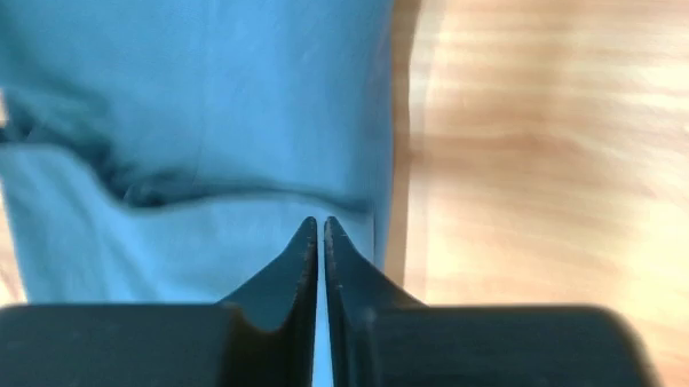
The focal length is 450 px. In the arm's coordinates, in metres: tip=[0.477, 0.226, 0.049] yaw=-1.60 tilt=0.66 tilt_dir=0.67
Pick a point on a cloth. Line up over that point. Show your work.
Cloth: pixel (185, 49)
Where the gripper would land: (348, 202)
Offset right in the image ≈ -0.074 m
Offset up in the image ≈ 0.052 m
Image right, in the arm's axes = (cos(yaw), sin(yaw)) = (cos(-1.60), sin(-1.60)) = (-0.029, -1.000)
Image up, in the arm's axes = (-sin(yaw), cos(yaw)) = (1.000, -0.029)
Move = offset right × image right + offset up × image up = -0.074 × (-0.029, -1.000) + 0.052 × (1.000, -0.029) = (0.054, 0.072) m
Target = tip + move = (0.477, 0.226) + (0.054, 0.072) = (0.531, 0.298) m
Distance to move = √(0.054² + 0.072²) = 0.090 m
Lined up before moving (within 0.02 m)? 0.090 ≥ 0.02, so no
